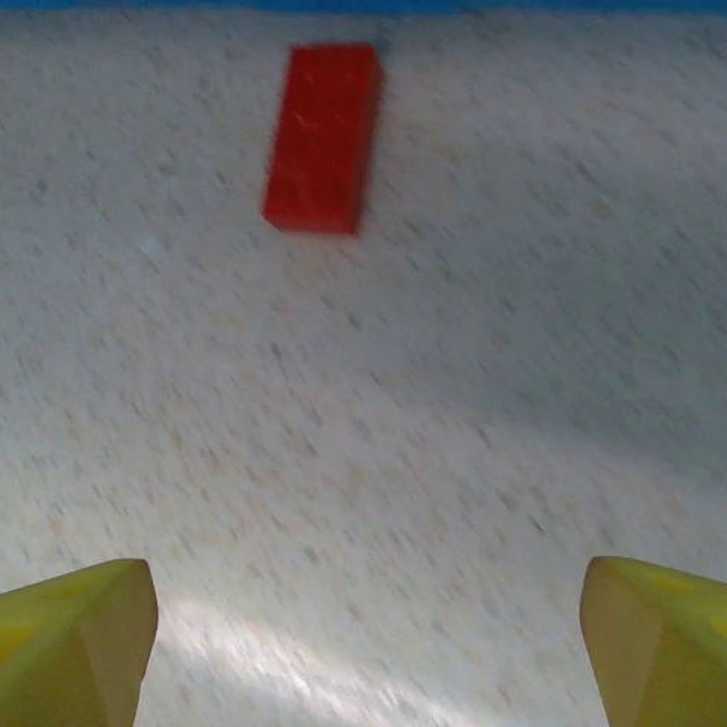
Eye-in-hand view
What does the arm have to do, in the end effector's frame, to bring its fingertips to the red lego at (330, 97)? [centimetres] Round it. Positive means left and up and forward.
[1, 7, 15]

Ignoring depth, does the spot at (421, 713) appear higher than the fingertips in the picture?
no

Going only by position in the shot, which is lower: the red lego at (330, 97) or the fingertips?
the fingertips

